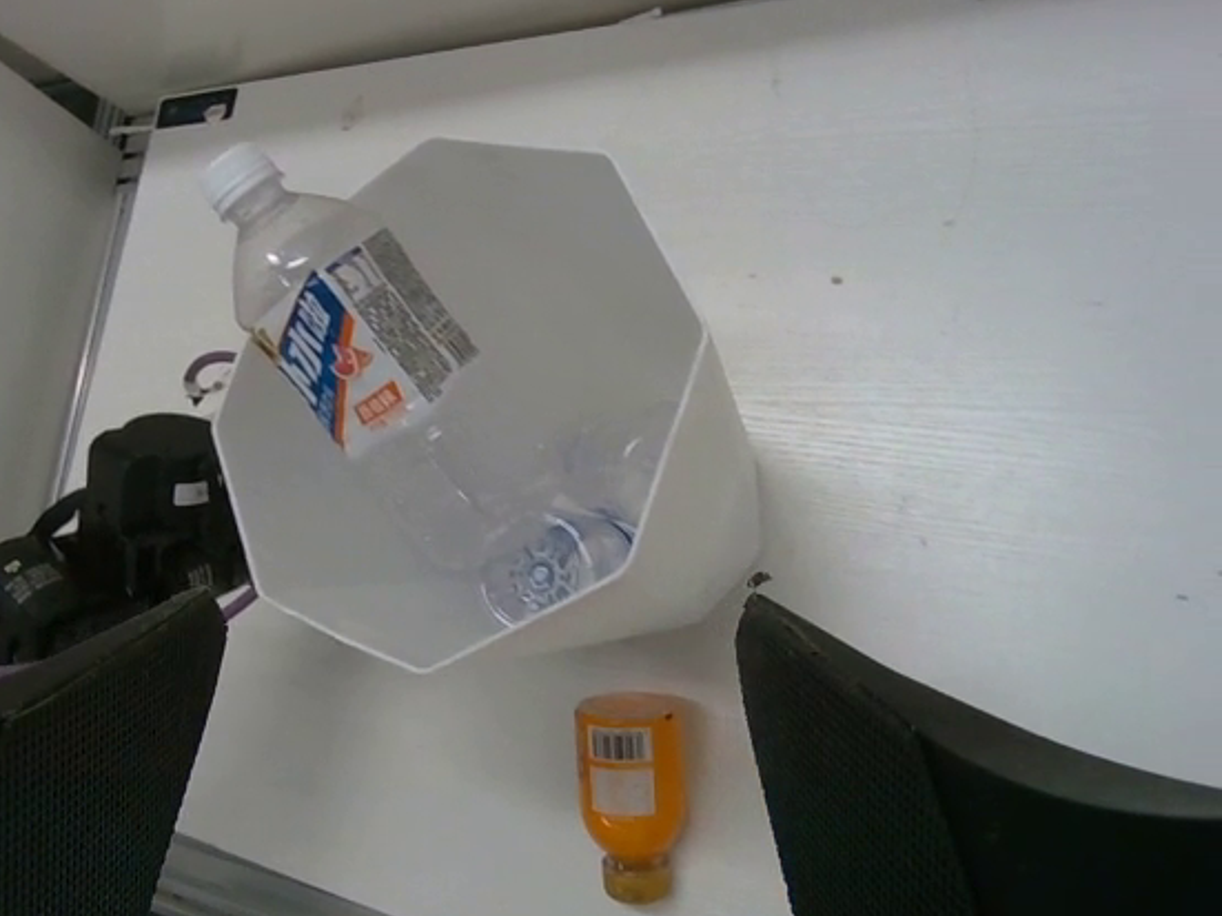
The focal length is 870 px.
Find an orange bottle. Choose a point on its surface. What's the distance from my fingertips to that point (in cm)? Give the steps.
Where the fingertips would meet: pixel (476, 607), depth ≈ 14.9 cm
Orange bottle: pixel (628, 730), depth ≈ 50.1 cm
Forward = object depth - fingertip depth = 50.1 - 14.9 = 35.2 cm
Right of the fingertips ≈ 7.3 cm
Down from the fingertips ≈ 11.1 cm
Distance = √(forward² + right² + down²) = √(35.2² + 7.3² + 11.1²) = 37.6 cm
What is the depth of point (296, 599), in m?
0.360
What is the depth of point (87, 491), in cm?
47.6
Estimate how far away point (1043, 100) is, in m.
0.529
